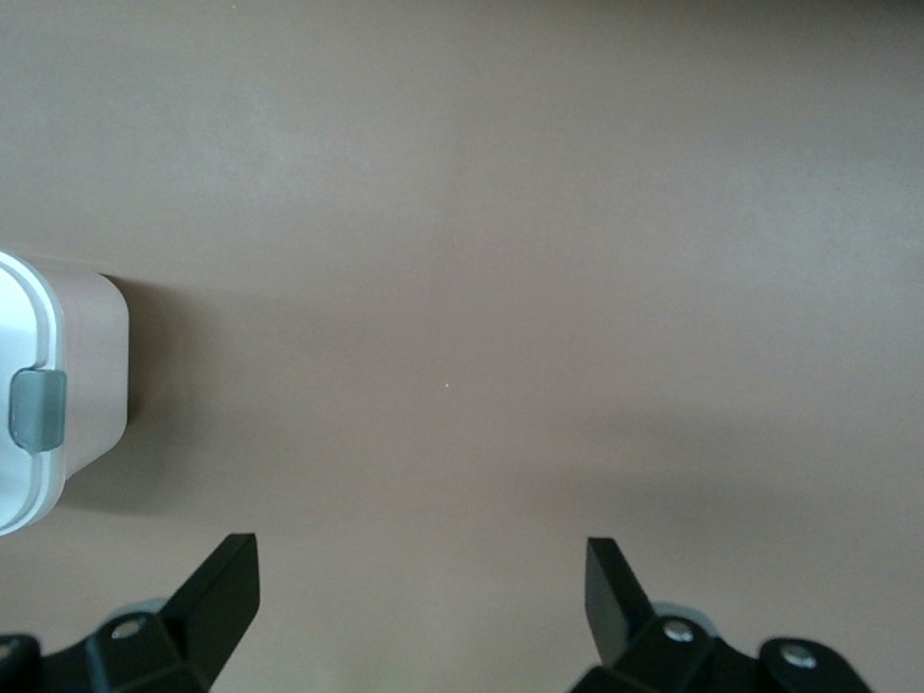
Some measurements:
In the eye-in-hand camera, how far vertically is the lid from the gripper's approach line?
4 millimetres up
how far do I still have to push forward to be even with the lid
~268 millimetres
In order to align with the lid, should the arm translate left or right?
left
